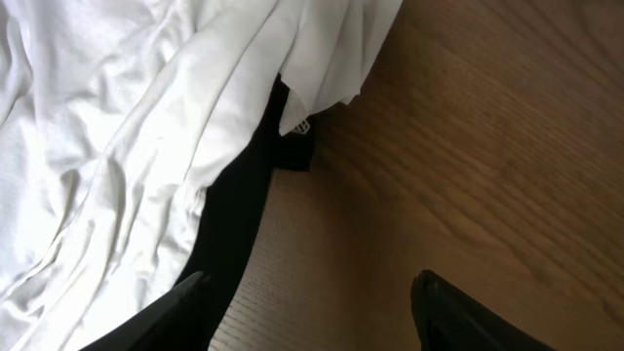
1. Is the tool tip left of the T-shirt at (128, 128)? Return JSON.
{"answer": false}
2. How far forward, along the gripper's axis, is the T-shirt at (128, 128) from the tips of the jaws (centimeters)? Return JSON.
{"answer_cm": 12.3}
